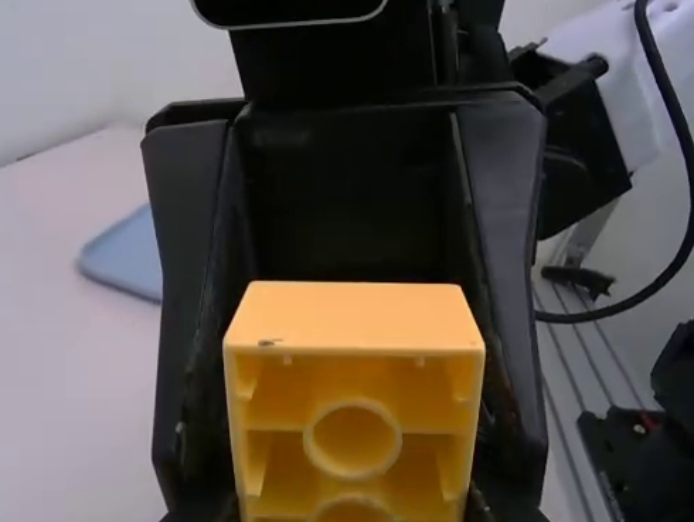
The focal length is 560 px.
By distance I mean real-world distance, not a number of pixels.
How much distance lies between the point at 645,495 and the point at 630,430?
88 mm

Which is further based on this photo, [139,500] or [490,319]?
[139,500]

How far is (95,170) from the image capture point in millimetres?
732

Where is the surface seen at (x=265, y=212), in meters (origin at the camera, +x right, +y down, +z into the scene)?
(-0.020, -0.012, 0.137)

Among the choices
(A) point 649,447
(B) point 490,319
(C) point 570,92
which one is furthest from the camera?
(A) point 649,447

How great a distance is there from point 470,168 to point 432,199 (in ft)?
0.09

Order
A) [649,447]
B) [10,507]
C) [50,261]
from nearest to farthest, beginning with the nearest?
1. [10,507]
2. [649,447]
3. [50,261]

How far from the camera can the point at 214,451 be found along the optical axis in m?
0.08

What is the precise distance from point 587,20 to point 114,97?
0.84 metres

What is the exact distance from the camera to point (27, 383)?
389mm

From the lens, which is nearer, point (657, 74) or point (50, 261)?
point (657, 74)

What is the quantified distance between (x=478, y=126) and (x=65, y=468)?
0.34m

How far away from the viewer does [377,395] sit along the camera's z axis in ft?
0.22

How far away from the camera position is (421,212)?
0.14 metres

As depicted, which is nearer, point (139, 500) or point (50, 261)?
point (139, 500)

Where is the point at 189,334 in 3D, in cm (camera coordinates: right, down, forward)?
(-2.4, 1.1, 8.5)

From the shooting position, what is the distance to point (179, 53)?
856 mm

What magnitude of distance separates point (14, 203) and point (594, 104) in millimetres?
594

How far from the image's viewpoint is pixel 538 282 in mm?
664

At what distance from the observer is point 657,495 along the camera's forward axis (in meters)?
0.39

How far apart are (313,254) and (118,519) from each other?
270mm

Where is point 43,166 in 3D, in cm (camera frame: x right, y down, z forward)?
(-38.4, -11.9, 69.6)

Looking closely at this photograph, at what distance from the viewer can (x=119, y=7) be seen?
80.7 cm
